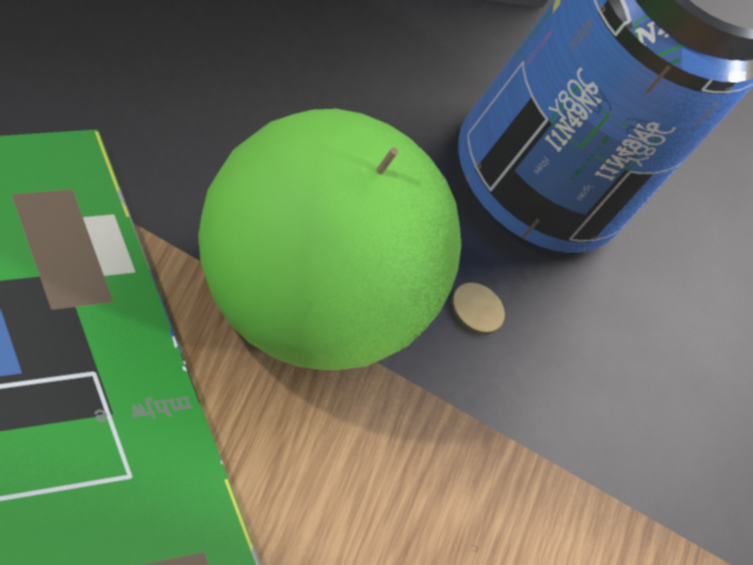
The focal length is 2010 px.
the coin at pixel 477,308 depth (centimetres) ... 66.8
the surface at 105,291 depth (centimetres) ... 59.8
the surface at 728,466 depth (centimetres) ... 68.0
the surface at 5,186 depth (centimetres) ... 60.3
